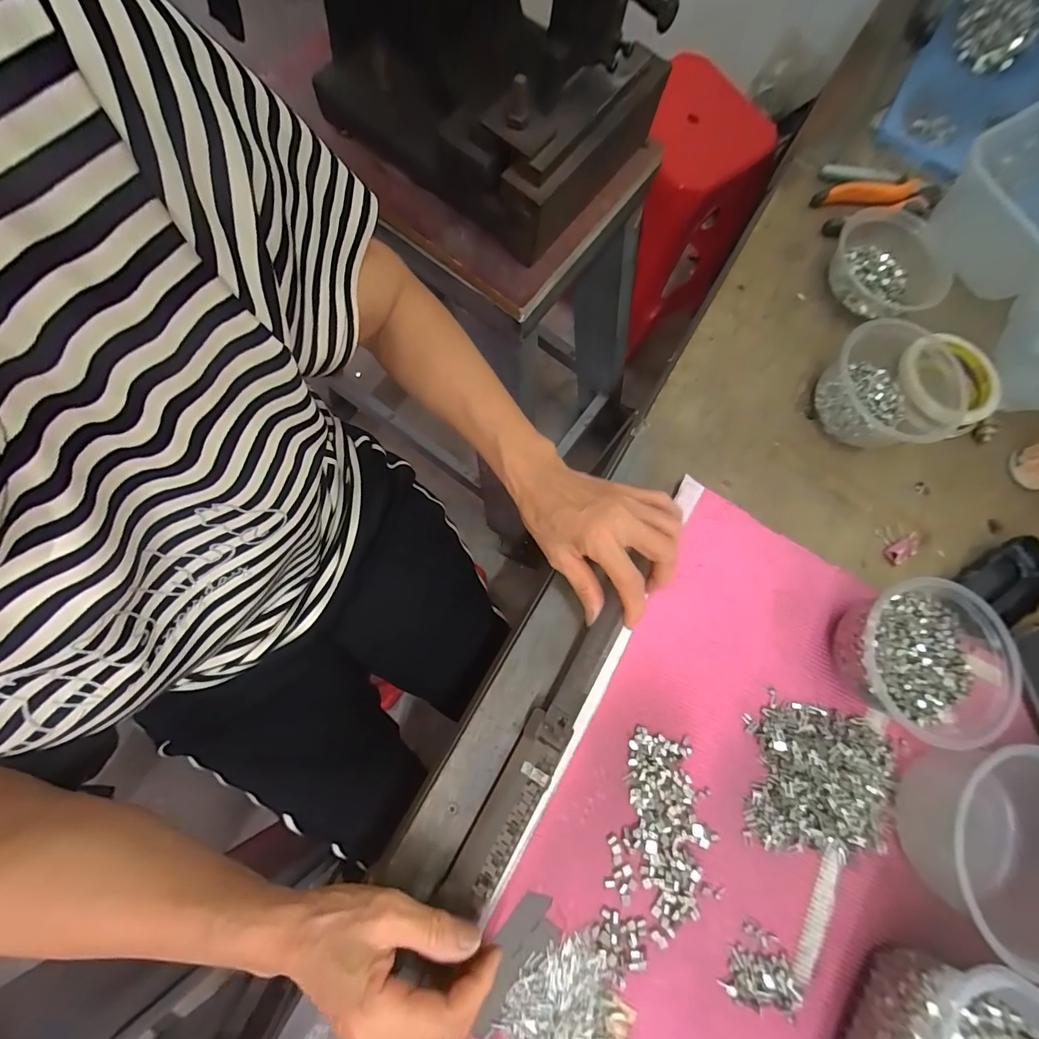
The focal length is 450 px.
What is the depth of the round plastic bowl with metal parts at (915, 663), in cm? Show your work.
Edge pixels: (833, 661), (1021, 661)
True size: about 14.5 cm
Apparent size = 1021 - 833 = 188 px
Distance = focal length * true size / apparent size = 450 * 14.5 / 188 = 34.7 cm
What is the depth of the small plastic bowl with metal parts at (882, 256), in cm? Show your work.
Edge pixels: (827, 274), (952, 274)
True size: about 12.8 cm
Apparent size = 952 - 827 = 125 px
Distance = focal length * true size / apparent size = 450 * 12.8 / 125 = 46.1 cm
